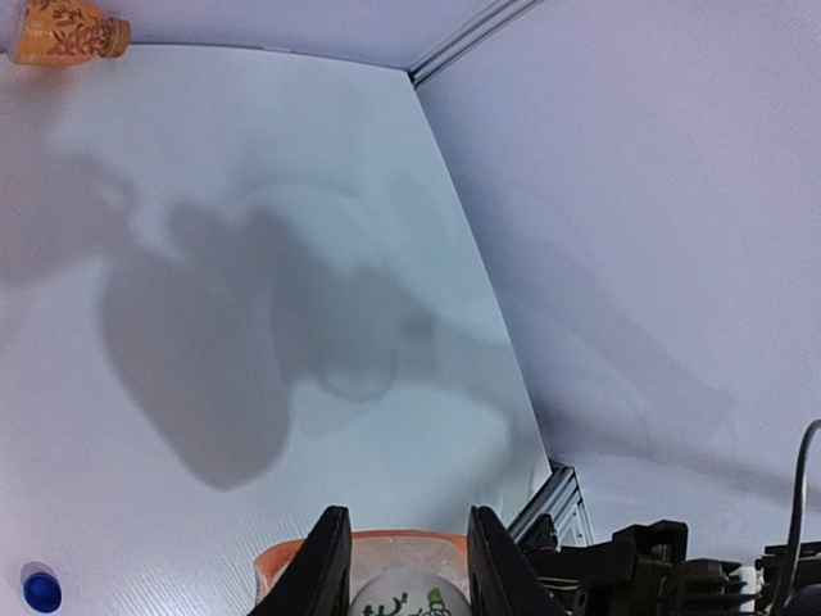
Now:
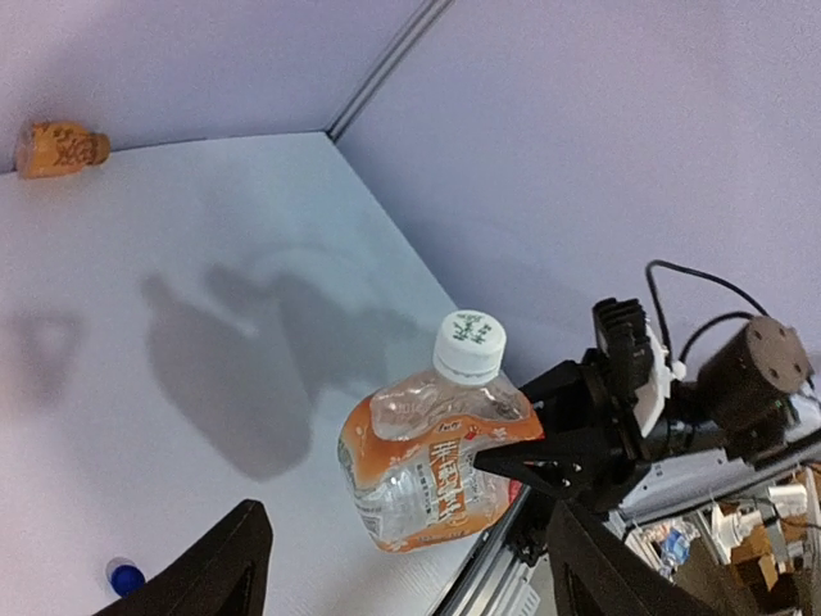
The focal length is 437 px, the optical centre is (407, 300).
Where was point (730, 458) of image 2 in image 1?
out of view
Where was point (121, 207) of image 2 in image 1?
[125, 117]
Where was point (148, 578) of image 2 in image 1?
[66, 588]
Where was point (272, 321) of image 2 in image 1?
[280, 301]
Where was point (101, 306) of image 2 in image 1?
[67, 246]
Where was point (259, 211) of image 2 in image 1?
[301, 152]
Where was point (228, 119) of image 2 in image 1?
[292, 32]
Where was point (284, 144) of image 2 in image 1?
[354, 75]
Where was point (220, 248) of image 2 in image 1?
[237, 192]
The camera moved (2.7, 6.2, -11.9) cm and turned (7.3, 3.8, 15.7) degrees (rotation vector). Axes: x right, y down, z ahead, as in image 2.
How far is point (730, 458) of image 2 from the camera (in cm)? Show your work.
In image 1: out of view, so can't triangulate
Estimated depth ~ 26.2 cm
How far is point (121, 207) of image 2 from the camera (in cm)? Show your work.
In image 1: (125, 117)
Lens distortion: too large to triangulate
Estimated depth ~ 44.1 cm
